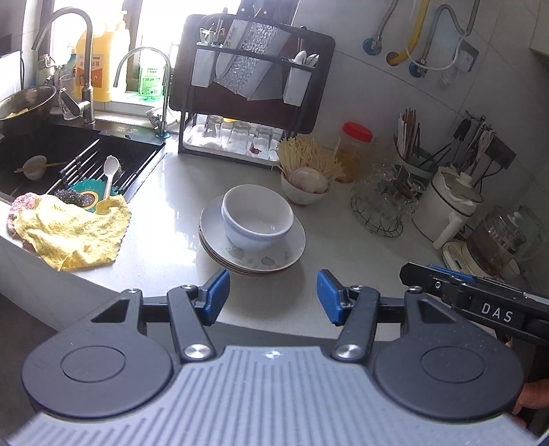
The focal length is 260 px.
In this image, the depth of the spot at (291,204) is roughly 61.2 centimetres.
In terms of distance to the camera, between the spot at (231,185) and the plates near (252,256) the larger belongs to the spot at (231,185).
The scene depth at the spot at (279,319) is 38.3 centimetres.
In this image, the depth of the stacked white bowl near (257,217) is roughly 48.9 centimetres.
From the camera's viewpoint, the farther of the spot at (401,286) and the spot at (319,212) is the spot at (319,212).
Relative to the camera, the spot at (296,10) sits at a depth of 53.8 centimetres.
Judging by eye, the spot at (326,191) is 57.0 centimetres from the camera.
The 3D distance between the plates near (252,256) and the stacked white bowl near (257,217) comes to 9.0 centimetres.
